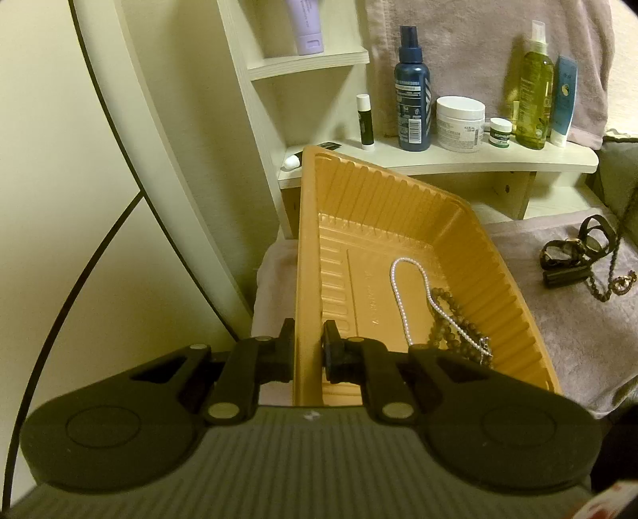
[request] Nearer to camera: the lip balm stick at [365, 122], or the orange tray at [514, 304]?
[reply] the orange tray
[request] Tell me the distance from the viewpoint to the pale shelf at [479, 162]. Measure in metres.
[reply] around 0.299 metres
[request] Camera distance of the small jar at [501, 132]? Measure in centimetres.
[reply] around 30.4 centimetres
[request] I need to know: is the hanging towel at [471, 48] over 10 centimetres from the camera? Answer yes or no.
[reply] yes
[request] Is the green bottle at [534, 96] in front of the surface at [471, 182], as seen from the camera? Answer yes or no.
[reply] yes
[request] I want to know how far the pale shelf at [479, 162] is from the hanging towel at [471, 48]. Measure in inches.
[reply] around 6.0 inches
